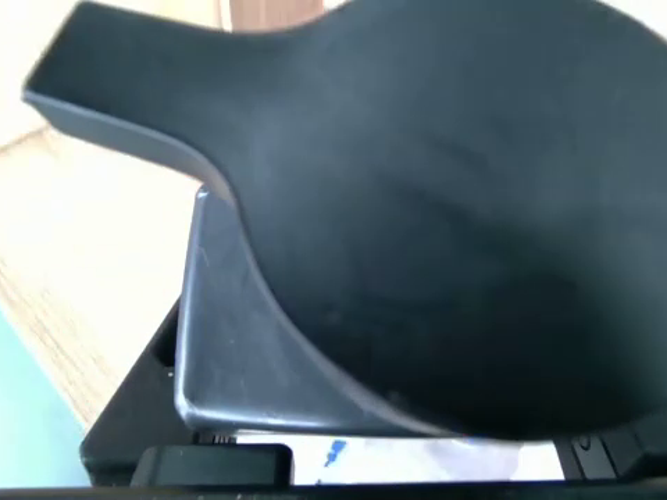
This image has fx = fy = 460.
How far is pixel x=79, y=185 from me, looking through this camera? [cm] 38.5
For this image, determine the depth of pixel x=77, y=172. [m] 0.390
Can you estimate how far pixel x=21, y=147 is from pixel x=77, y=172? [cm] 5.9
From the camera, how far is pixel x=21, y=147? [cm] 39.7
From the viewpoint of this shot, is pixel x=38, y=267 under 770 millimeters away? Yes.
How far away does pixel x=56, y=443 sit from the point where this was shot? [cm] 87.9
